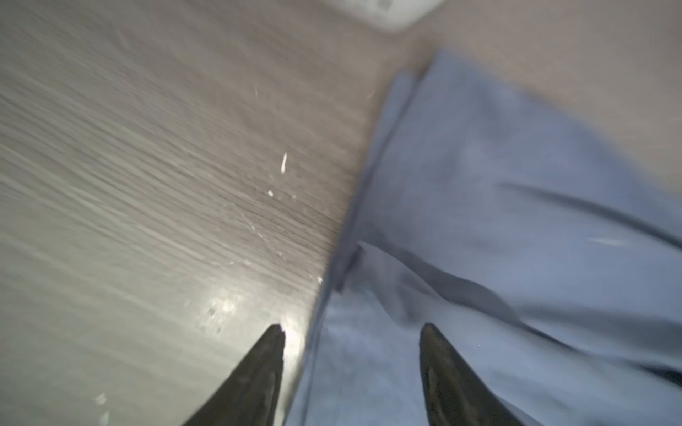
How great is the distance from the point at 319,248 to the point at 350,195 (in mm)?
35

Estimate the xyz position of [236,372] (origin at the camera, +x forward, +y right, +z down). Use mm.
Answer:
(68, -32, 45)

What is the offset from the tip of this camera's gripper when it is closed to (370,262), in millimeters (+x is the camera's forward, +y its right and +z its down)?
(52, 15, -18)

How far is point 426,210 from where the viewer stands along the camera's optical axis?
0.15 m

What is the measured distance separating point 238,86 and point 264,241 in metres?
0.08

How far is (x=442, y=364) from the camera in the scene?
72 mm

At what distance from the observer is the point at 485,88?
0.15 meters

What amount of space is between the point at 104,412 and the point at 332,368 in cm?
12.8

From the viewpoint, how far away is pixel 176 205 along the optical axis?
13.3 cm

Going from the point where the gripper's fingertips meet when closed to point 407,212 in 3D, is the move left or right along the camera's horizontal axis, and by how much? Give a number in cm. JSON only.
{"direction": "right", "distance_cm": 3.8}

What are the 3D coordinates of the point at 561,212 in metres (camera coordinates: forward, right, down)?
(0.154, 0.138, 0.005)

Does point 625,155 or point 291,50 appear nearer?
point 291,50

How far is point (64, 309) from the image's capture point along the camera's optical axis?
0.423 feet

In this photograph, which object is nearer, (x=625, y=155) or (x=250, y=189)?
(x=250, y=189)

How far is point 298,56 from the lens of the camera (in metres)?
0.14

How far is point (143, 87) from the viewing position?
0.13 metres

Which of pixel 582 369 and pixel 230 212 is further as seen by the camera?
pixel 582 369

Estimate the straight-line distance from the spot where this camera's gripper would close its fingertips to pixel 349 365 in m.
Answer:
0.07

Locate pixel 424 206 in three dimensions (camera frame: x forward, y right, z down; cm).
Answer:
(14.6, 4.7, 0.0)

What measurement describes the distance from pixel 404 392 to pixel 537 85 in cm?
20.2

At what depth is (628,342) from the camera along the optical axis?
162 millimetres

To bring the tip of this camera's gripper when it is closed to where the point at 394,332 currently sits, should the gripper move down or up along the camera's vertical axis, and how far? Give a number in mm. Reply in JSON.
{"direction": "down", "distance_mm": 23}

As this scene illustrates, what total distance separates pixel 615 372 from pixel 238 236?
263 mm

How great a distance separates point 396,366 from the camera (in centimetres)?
15.0

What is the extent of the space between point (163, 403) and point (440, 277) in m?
0.18
